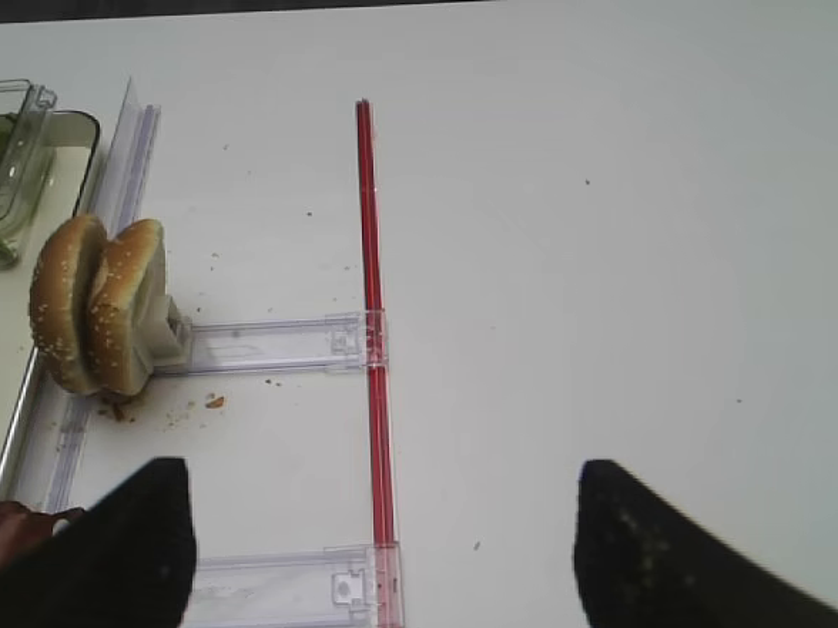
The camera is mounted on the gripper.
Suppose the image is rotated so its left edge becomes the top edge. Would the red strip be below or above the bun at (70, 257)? Below
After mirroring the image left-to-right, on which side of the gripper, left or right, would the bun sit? Right
